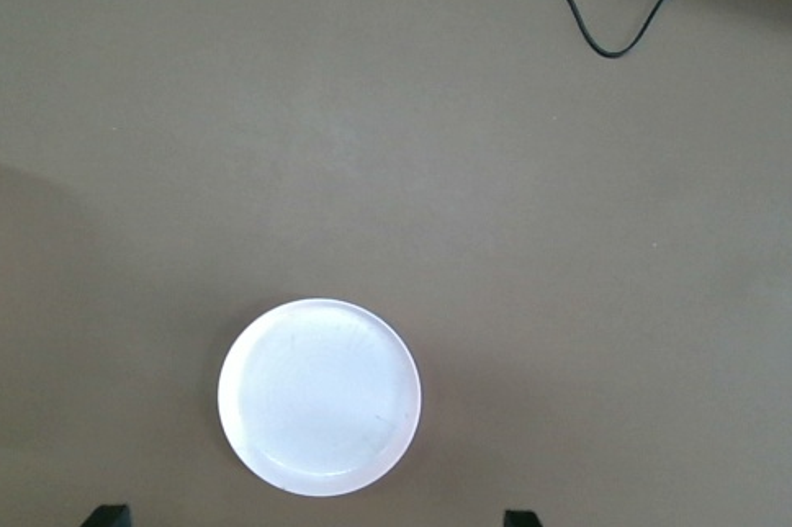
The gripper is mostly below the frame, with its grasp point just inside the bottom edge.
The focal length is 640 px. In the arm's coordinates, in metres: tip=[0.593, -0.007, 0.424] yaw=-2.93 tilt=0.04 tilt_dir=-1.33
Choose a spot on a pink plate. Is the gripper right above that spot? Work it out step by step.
Pink plate: pixel (318, 396)
Where the gripper would land: (350, 325)
Offset right in the image ≈ -0.031 m
Offset up in the image ≈ -0.067 m
Image right, in the arm's axes = (cos(yaw), sin(yaw)) = (cos(-2.93), sin(-2.93)) = (-0.978, -0.210)
Image up, in the arm's axes = (-sin(yaw), cos(yaw)) = (0.210, -0.978)
Move = offset right * image right + offset up * image up = -0.031 * (-0.978, -0.210) + (-0.067) * (0.210, -0.978) = (0.016, 0.072) m
Target = tip + move = (0.593, -0.007) + (0.016, 0.072) = (0.609, 0.065) m
Length of the move = sqrt(0.016^2 + 0.072^2) = 0.074 m
Lined up (within 0.02 m)? 0.074 >= 0.02, so no
